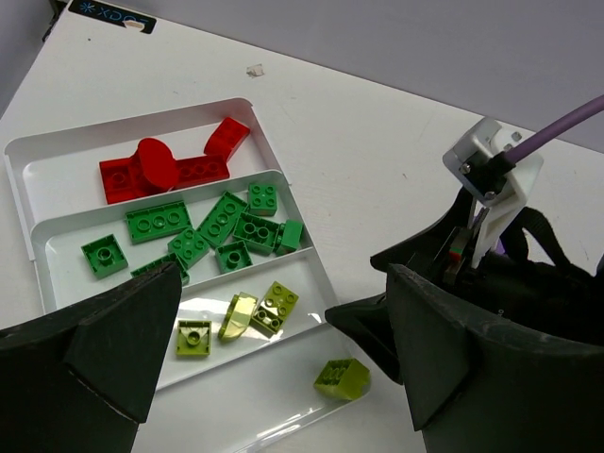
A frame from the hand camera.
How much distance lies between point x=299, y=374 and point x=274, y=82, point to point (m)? about 0.400 m
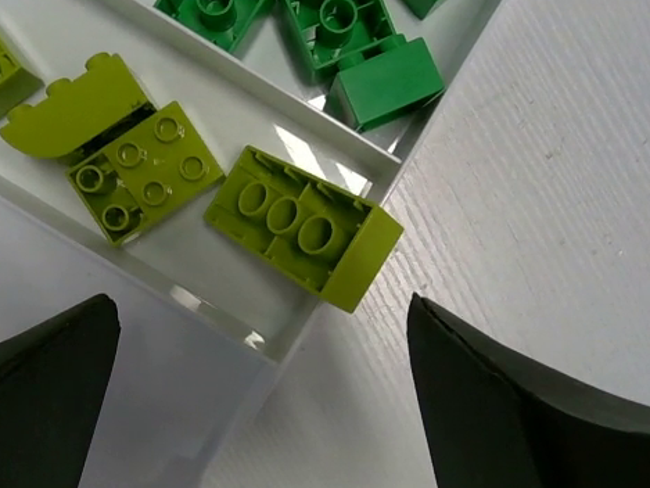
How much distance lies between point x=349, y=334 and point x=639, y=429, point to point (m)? about 0.158 m
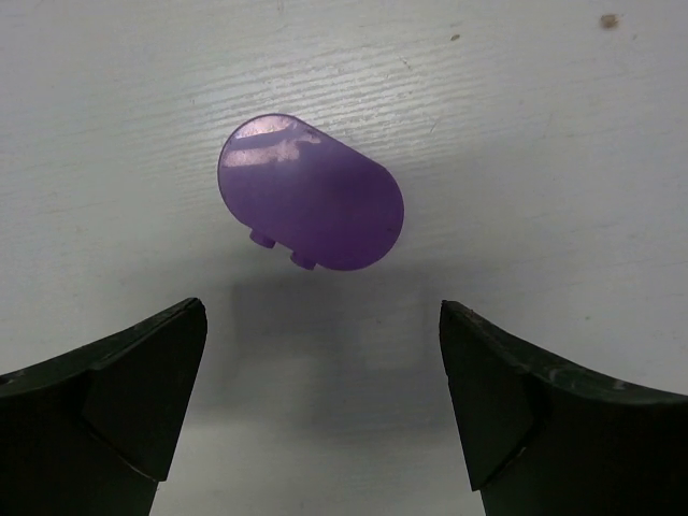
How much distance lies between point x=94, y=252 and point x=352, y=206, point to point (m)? about 0.113 m
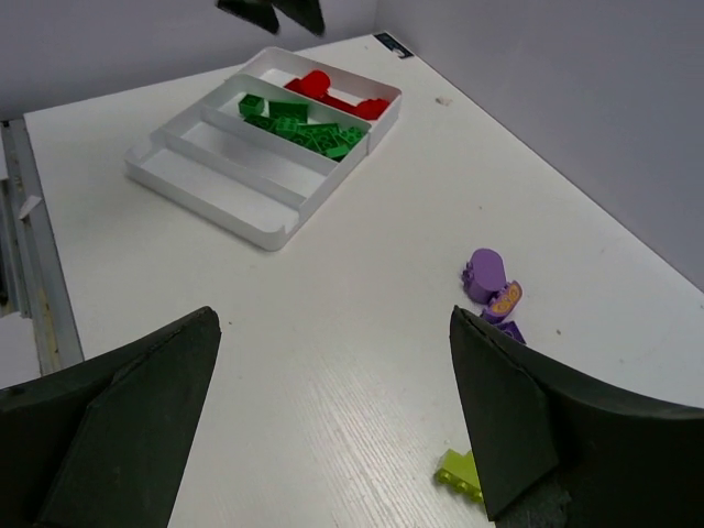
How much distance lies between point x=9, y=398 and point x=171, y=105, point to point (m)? about 0.754 m
